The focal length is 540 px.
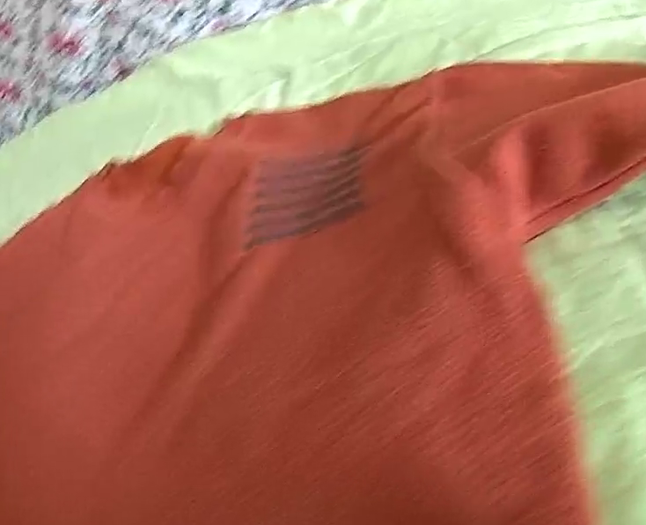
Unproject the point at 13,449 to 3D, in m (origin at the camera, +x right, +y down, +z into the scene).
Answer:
(-0.150, 0.081, 0.220)

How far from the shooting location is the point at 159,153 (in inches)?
16.98

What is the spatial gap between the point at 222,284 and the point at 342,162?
10.3 centimetres

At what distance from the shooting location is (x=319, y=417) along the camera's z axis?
0.173m

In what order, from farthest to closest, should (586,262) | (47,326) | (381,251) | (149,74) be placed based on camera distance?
(149,74) > (47,326) > (381,251) > (586,262)

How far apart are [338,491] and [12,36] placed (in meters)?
0.696

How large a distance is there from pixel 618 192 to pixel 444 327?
0.339 feet

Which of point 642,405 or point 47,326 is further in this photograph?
point 47,326

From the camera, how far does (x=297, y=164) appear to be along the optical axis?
1.128 ft

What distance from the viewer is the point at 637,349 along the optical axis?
14.7 cm

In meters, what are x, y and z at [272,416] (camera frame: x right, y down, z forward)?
(-0.018, 0.053, 0.183)

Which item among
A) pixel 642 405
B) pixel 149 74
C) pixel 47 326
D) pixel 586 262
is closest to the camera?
pixel 642 405

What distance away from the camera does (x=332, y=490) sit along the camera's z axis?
0.150 meters

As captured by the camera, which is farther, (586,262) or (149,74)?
(149,74)

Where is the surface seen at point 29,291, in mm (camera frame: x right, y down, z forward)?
(-222, 11, 373)

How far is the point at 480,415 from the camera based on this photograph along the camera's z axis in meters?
0.147

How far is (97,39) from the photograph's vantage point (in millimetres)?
582

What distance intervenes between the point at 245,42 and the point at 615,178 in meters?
0.429

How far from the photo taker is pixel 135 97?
58.1 centimetres

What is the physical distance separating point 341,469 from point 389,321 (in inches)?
2.29

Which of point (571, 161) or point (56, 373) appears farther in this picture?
point (56, 373)

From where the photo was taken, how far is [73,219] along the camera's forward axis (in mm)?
435

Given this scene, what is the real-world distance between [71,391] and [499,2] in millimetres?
417
